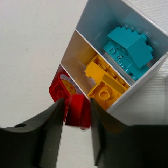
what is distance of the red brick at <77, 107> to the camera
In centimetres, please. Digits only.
13.9
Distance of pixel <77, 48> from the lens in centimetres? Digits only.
19.1
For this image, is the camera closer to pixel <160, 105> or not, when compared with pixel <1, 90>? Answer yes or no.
yes
